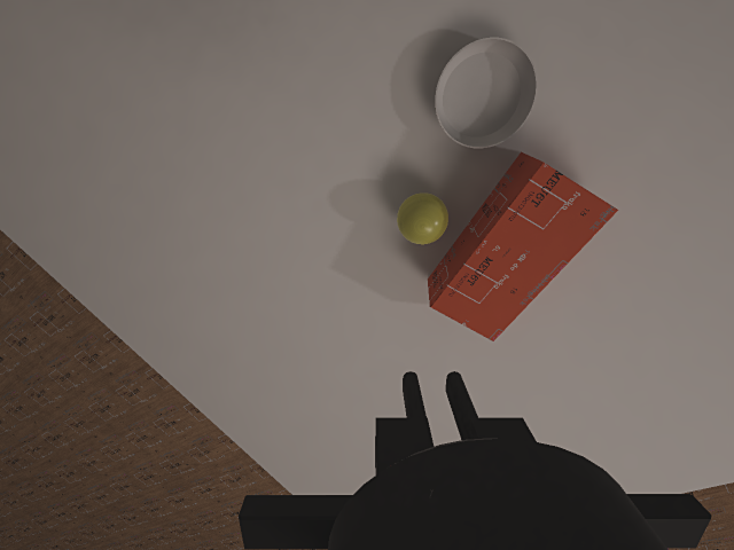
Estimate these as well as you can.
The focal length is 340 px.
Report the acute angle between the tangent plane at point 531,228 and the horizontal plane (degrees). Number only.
0

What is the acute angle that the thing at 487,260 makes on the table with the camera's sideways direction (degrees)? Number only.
61

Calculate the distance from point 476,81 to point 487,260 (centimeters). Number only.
13.4

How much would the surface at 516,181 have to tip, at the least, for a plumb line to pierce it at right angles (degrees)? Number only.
90

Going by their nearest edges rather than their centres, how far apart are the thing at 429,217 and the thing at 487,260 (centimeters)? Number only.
2.0

